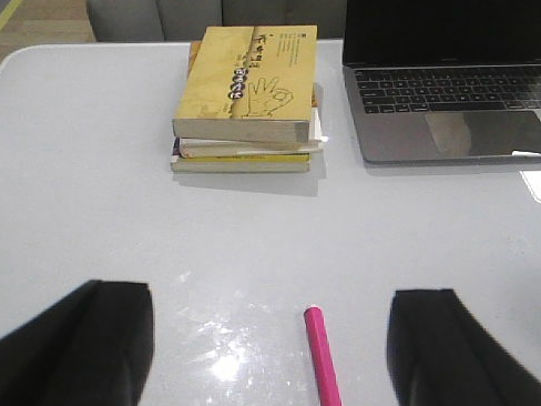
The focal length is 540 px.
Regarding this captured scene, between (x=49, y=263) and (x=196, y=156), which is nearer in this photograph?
(x=49, y=263)

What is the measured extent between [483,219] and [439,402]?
1.668 feet

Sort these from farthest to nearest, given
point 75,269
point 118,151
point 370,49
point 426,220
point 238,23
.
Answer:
1. point 238,23
2. point 370,49
3. point 118,151
4. point 426,220
5. point 75,269

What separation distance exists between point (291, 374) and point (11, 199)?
1.145 ft

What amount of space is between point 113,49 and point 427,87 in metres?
0.45

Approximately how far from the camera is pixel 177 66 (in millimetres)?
767

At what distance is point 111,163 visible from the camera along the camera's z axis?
2.016 ft

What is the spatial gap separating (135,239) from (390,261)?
0.24 m

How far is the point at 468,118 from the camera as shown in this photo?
2.157 ft

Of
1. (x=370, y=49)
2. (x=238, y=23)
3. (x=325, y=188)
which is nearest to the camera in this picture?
(x=325, y=188)

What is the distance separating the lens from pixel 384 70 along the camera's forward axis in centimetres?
74.0

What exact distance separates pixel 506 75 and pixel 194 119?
43.2cm

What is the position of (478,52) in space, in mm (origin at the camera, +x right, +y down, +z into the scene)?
(287, -207, 749)

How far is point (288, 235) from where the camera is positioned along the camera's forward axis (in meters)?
0.53

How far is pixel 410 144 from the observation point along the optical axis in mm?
621

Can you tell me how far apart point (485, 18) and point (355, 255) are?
41.6 centimetres

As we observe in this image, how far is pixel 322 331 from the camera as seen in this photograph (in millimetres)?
436

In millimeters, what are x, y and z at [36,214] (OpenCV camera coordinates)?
(-237, 12, 557)

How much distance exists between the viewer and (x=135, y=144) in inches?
25.16

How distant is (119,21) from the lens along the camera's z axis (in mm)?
951

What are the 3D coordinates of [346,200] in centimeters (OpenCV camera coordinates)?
(8.0, -0.3, 56.8)

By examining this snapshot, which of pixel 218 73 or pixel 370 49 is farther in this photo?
pixel 370 49

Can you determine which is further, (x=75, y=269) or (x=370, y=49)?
(x=370, y=49)
